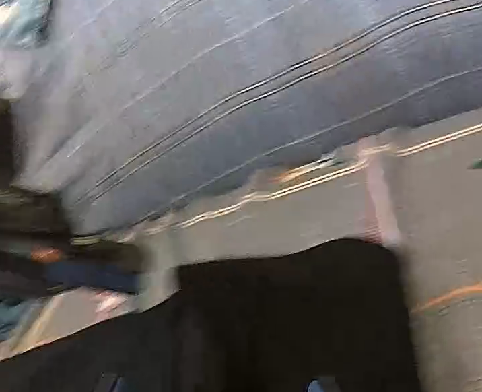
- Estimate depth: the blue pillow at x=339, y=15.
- Close to 0.432m.
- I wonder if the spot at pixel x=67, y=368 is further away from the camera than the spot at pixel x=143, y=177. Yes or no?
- no
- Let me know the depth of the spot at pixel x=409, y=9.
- It's 0.400m away.
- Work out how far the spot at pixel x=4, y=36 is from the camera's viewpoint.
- I'd estimate 0.586m.
